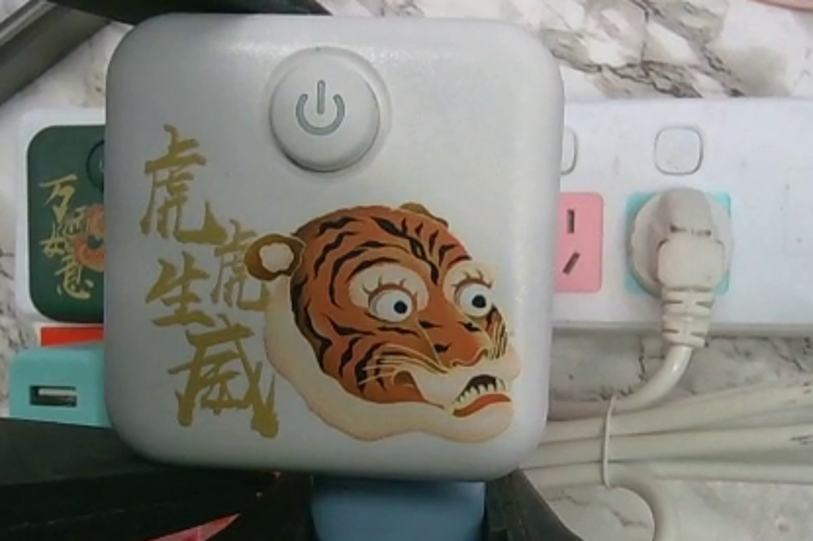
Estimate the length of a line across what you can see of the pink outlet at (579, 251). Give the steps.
True size ≈ 3.2 cm
Edges: (579, 195), (579, 291)
Size in pixels = 291 − 195 = 96 px
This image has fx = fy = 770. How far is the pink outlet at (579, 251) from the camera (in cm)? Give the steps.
Distance from the camera = focal length × true size ÷ size in pixels = 770 × 3.2 ÷ 96 = 25.7 cm
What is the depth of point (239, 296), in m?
0.093
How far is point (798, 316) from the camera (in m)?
0.254
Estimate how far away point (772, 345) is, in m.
0.283
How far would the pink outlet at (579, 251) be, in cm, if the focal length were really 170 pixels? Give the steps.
Distance from the camera = focal length × true size ÷ size in pixels = 170 × 3.2 ÷ 96 = 5.7 cm
